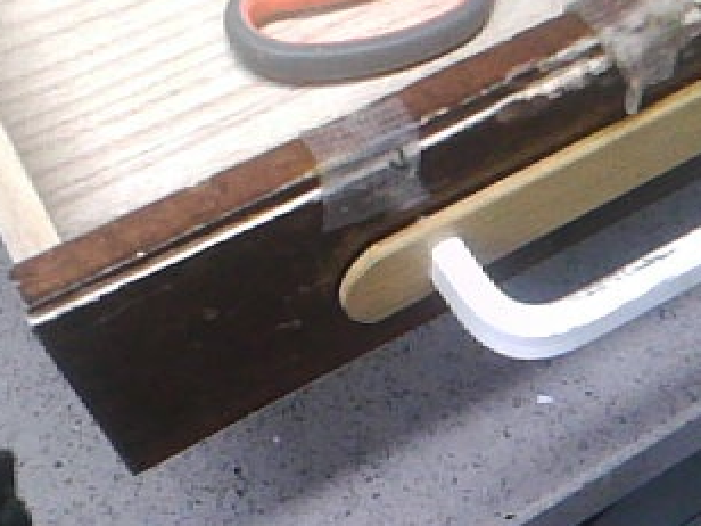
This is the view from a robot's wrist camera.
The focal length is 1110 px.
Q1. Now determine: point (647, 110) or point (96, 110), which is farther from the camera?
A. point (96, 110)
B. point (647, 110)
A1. A

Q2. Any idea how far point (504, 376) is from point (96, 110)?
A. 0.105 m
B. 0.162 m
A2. B

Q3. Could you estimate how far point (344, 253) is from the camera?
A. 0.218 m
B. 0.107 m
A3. A

